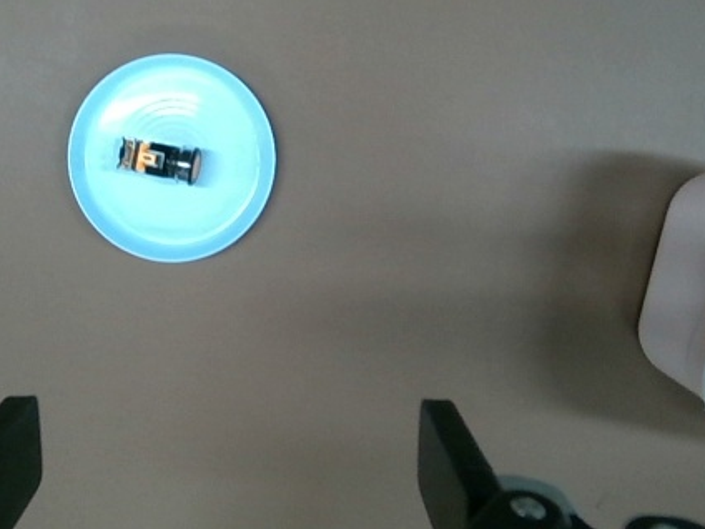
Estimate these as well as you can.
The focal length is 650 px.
I need the width of the blue plate @ (230, 202).
A. 41.4 cm
B. 18.9 cm
B. 18.9 cm

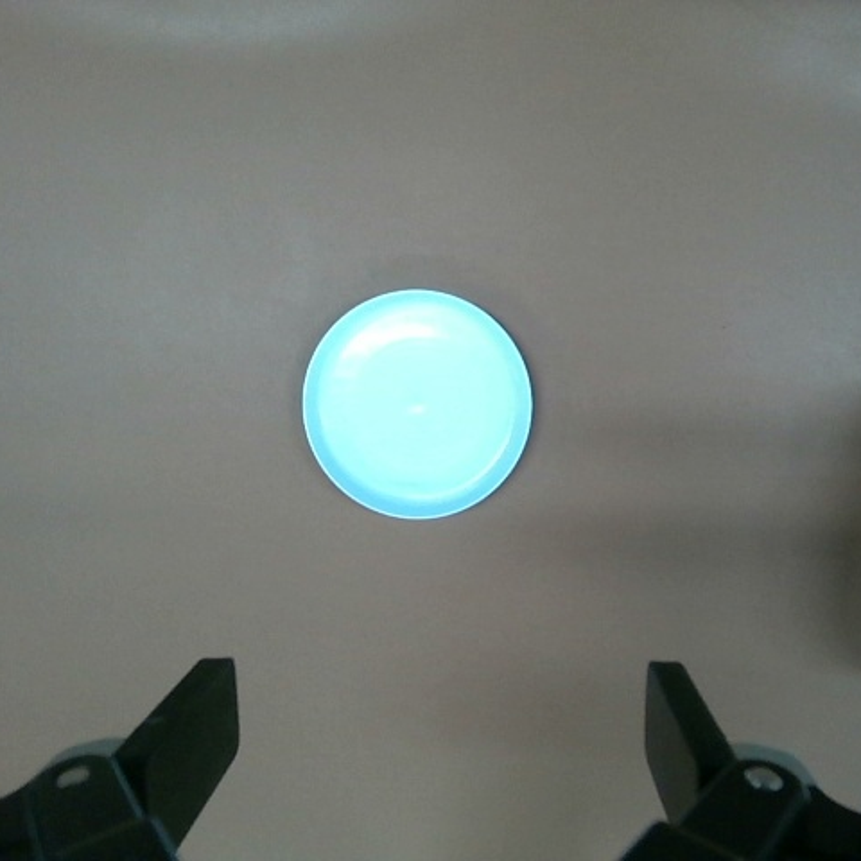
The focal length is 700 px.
I need the width of the light blue plate @ (417, 404).
A. 10.9 cm
B. 18.9 cm
B. 18.9 cm

